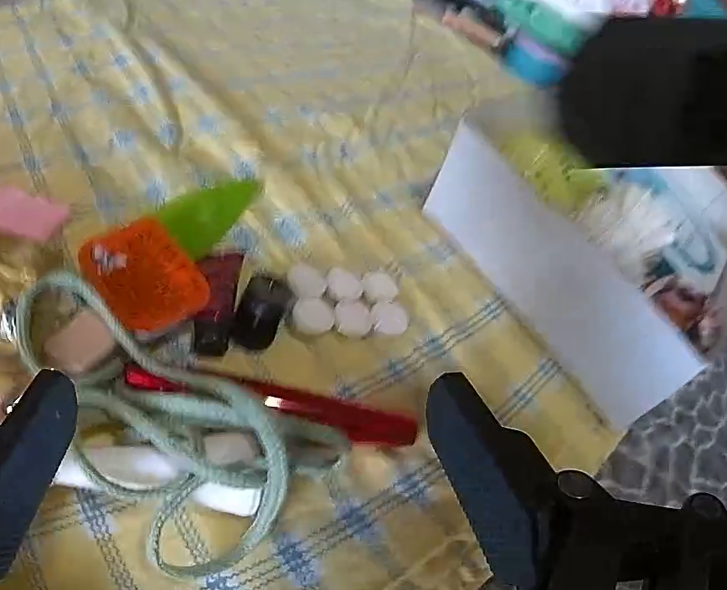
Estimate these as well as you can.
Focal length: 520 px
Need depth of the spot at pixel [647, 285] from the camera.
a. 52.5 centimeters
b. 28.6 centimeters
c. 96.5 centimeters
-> b
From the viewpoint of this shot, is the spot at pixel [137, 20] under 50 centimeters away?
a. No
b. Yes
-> b
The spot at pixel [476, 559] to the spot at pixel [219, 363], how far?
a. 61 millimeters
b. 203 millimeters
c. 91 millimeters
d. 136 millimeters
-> d
